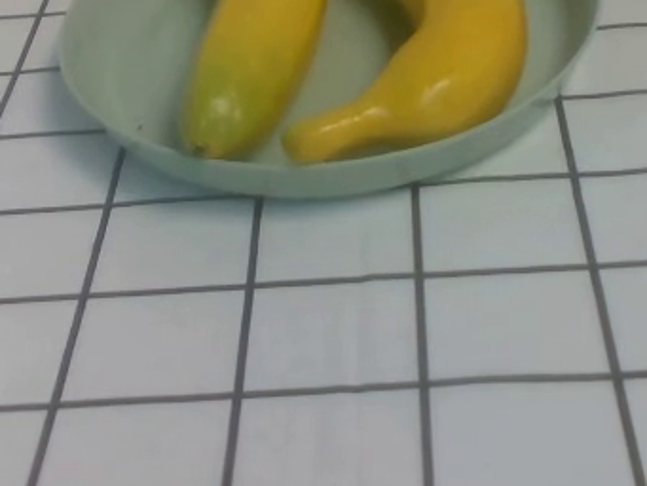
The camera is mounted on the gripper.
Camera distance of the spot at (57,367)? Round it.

roughly 31 centimetres

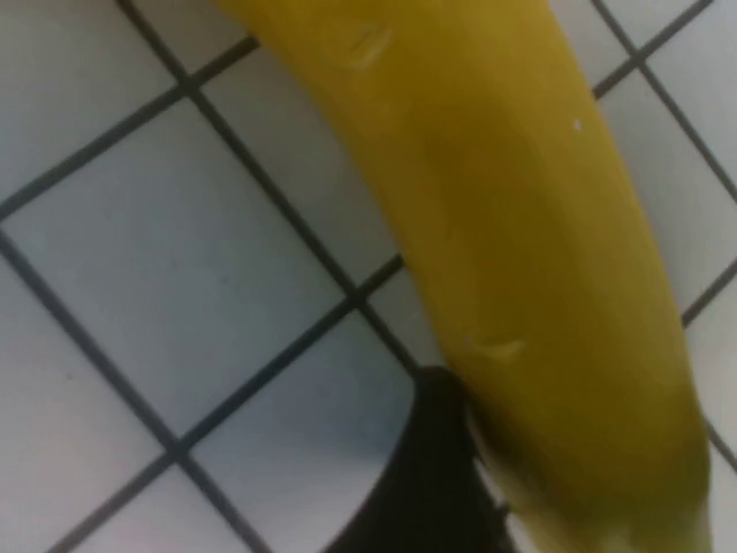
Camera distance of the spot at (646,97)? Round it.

roughly 15 centimetres

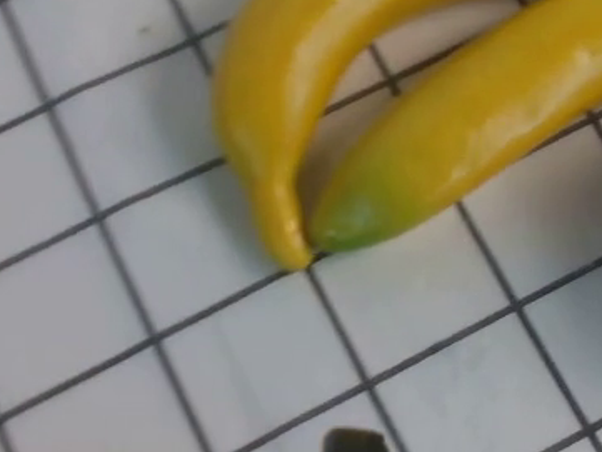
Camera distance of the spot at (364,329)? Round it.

roughly 29 centimetres

